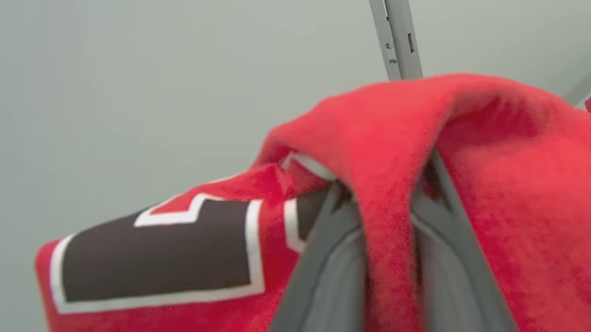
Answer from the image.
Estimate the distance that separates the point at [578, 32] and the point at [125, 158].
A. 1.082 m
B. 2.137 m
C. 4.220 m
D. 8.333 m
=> A
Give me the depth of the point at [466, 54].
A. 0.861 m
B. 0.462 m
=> A
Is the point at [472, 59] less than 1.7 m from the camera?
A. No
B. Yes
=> B
